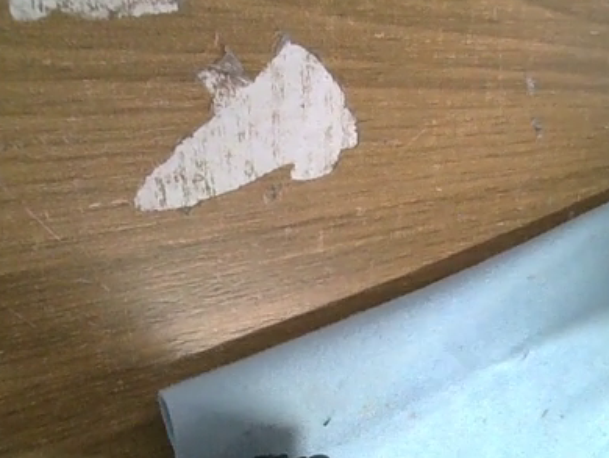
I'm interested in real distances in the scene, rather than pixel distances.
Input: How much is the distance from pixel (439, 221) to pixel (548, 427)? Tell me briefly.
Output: Straight-line distance, pixel (439, 221) to pixel (548, 427): 6.1 centimeters.
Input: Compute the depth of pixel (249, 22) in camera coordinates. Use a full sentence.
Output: Pixel (249, 22) is at a depth of 8.0 centimeters.
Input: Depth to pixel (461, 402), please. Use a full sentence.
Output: The depth at pixel (461, 402) is 11.4 centimeters.
